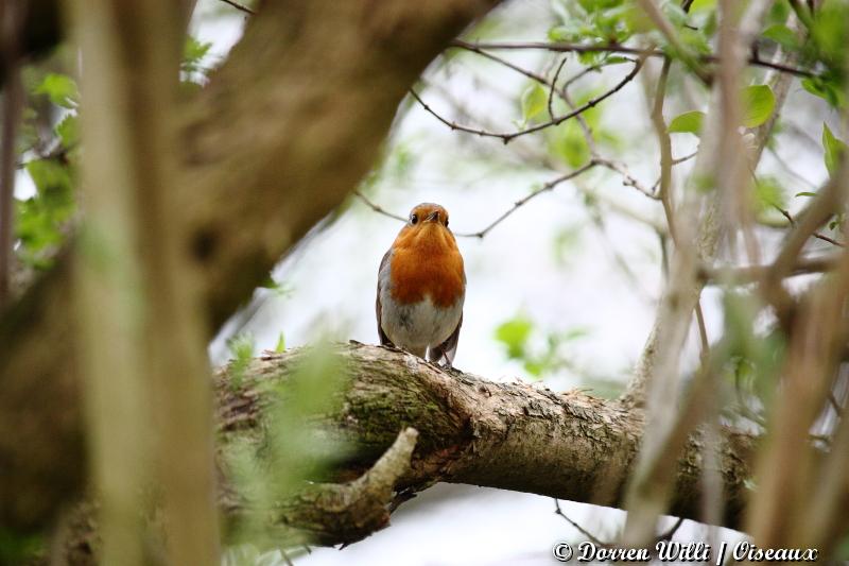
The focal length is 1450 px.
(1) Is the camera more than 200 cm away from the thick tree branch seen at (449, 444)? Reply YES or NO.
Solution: NO.
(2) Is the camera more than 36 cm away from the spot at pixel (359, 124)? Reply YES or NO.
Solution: YES.
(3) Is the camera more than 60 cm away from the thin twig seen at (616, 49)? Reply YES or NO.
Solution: YES.
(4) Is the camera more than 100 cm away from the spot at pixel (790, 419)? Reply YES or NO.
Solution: NO.
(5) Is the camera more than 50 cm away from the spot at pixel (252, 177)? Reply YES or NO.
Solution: YES.
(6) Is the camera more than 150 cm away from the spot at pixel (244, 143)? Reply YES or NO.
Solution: NO.
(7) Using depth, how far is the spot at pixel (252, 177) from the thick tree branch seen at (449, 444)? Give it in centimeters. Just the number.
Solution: 56.3
